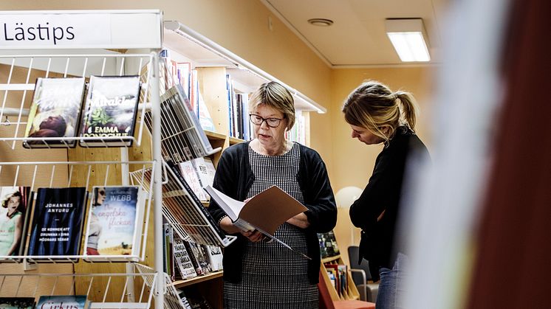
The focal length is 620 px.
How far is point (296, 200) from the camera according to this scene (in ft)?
6.84

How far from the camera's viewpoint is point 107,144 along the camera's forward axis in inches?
56.1

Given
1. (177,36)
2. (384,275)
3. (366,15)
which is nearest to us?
(384,275)

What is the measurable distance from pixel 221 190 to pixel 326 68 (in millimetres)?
5090

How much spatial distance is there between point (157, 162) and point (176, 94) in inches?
10.3

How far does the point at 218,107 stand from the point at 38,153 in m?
1.26

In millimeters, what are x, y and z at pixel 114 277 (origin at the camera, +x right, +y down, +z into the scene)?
(-538, 411, 2078)

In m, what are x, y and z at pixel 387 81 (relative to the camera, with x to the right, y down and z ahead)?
(1.32, -0.86, 7.33)

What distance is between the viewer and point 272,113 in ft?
7.67

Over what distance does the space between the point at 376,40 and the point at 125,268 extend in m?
4.71

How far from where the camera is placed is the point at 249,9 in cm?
454

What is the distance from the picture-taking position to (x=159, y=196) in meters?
1.56

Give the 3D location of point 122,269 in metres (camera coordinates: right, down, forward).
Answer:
(-0.50, 0.38, 2.04)

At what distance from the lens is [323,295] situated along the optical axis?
320 cm

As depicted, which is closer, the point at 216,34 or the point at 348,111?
the point at 348,111

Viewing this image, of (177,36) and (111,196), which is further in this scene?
(177,36)

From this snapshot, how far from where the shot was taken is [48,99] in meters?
1.49

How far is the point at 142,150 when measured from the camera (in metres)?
2.05

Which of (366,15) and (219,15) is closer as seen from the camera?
(219,15)

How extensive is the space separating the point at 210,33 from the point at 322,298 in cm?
168

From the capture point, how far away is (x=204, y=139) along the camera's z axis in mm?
1722

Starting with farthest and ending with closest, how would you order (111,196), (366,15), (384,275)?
1. (366,15)
2. (384,275)
3. (111,196)

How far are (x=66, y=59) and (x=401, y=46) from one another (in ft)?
14.5
